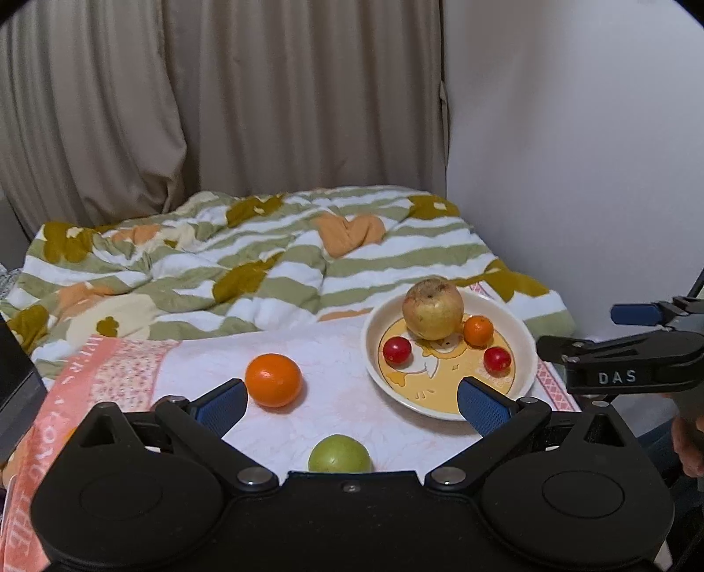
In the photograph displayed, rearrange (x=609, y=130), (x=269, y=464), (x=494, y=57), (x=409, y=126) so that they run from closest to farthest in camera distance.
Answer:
1. (x=269, y=464)
2. (x=609, y=130)
3. (x=494, y=57)
4. (x=409, y=126)

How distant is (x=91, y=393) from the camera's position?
32.1cm

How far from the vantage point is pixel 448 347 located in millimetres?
377

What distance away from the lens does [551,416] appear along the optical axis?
0.087m

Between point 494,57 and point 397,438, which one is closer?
point 397,438

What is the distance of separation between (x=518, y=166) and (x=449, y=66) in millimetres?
578

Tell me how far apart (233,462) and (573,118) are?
3.071ft

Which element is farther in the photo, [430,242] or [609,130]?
[430,242]

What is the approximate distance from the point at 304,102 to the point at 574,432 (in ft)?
4.592

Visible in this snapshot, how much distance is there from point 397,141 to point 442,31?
0.578m

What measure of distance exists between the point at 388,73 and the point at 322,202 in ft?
2.166

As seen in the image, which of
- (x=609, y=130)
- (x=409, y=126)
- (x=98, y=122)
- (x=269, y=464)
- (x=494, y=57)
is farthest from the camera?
(x=409, y=126)

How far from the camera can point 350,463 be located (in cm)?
23.3

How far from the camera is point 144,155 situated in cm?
100.8

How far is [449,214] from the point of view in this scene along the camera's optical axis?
3.534ft

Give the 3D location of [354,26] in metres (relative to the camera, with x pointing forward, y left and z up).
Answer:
(0.948, -0.007, 1.112)

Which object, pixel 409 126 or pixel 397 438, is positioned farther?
pixel 409 126

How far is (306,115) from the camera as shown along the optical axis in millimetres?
1181

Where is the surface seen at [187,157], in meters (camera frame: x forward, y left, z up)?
(1.148, 0.692, 0.625)

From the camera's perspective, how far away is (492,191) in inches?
41.05

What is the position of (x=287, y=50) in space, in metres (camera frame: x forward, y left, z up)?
(0.989, 0.256, 1.013)

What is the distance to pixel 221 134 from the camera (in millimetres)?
1143

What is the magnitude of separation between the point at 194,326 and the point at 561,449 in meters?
0.748
